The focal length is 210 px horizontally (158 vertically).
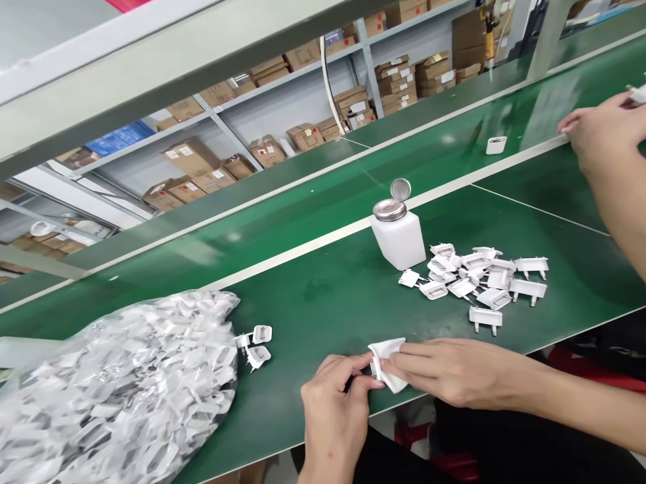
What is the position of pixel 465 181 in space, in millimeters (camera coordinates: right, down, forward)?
(332, -188, 470)

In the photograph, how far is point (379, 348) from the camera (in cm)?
27.2

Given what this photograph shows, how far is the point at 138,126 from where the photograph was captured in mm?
2386

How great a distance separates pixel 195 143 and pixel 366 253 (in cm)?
354.6

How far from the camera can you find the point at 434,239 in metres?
0.396

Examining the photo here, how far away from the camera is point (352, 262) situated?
0.416m

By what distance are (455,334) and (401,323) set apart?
6.9 cm

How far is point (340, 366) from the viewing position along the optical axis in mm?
245

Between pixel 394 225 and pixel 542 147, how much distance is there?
0.515 metres

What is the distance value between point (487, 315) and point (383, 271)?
163 mm

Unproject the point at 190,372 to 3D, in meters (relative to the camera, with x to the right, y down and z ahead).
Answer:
(-0.202, 0.267, 0.338)

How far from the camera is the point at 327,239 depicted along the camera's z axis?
499mm

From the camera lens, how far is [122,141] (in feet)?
8.069

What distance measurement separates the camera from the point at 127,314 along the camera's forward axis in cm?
42.7

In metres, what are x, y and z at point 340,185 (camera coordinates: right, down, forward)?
(0.058, -0.247, 0.685)

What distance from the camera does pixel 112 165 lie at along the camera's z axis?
11.031ft

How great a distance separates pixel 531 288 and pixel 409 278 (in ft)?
0.496
